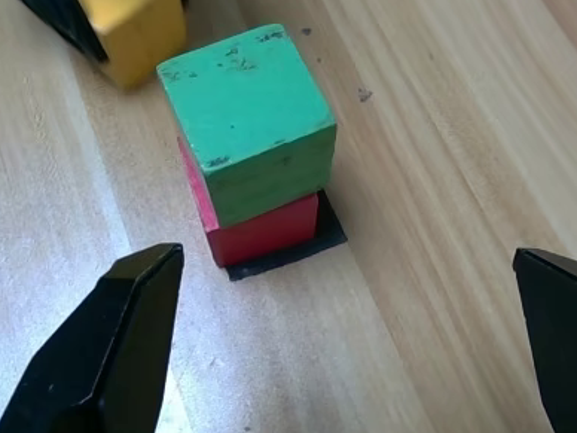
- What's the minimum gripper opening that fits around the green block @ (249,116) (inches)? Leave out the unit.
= 1.5
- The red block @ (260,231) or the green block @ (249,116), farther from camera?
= red block
